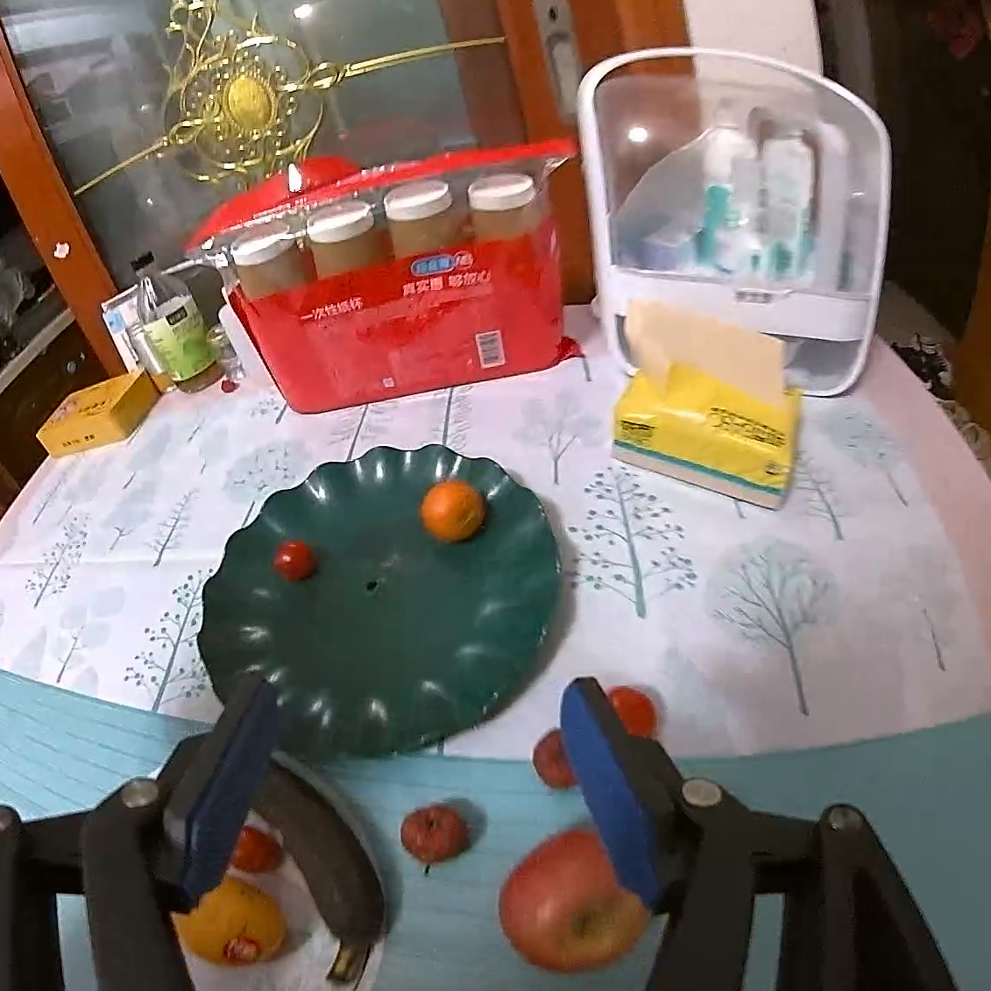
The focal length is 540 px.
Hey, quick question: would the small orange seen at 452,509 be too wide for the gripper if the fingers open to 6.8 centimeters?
No
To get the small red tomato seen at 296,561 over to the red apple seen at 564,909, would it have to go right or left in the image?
Right
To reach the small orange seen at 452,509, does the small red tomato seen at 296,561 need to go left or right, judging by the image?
Right
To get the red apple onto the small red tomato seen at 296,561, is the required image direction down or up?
Up
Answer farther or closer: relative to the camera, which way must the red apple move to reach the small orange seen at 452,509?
Farther
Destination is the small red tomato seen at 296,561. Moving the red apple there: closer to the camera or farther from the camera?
Farther
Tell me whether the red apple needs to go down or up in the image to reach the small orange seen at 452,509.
Up
